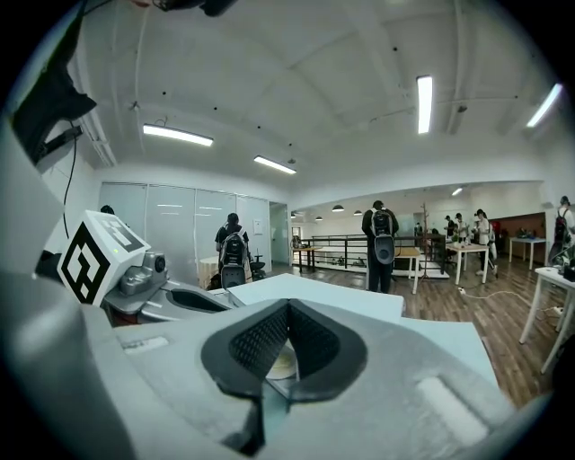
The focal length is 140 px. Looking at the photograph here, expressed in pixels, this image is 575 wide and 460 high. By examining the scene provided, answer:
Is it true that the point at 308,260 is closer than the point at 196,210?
No

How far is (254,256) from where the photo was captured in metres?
3.795

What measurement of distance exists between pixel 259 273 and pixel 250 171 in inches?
119.27

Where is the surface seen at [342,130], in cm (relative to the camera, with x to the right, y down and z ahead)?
(124.6, -234.0, 264.3)

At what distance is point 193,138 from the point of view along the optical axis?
172.4 cm

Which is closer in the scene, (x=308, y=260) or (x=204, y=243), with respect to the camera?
(x=204, y=243)

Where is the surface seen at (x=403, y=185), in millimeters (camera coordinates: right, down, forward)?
(2754, -1086, 2616)

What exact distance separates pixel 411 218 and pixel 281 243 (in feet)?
13.805

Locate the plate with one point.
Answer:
(280,363)

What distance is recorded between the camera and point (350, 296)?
31.8cm

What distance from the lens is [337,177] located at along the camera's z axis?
3.760 meters

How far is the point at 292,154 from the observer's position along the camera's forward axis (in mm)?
3604

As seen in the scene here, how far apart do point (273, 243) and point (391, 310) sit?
14.440 ft

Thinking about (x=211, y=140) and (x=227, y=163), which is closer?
(x=211, y=140)

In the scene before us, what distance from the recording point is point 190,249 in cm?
270.9

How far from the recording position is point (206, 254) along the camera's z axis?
9.658ft

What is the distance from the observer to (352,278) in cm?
304.9

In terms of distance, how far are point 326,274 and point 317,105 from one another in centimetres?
390.7
